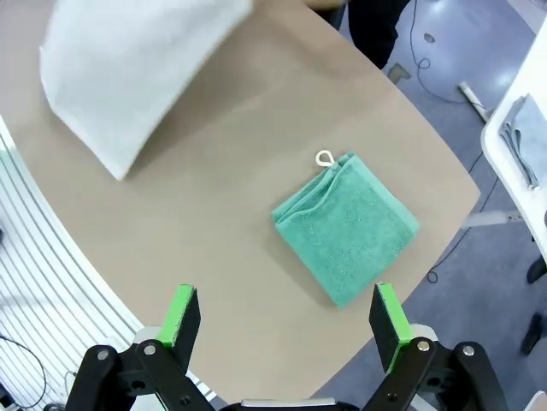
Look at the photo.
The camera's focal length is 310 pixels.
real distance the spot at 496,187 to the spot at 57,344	2.08 metres.
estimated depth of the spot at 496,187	1.50 metres.
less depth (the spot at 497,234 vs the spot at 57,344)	The spot at 57,344.
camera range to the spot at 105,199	0.44 metres.
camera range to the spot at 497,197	1.49 metres.
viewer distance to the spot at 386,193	0.47 metres.
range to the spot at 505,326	1.43 metres.
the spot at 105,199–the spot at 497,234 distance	1.87 metres.
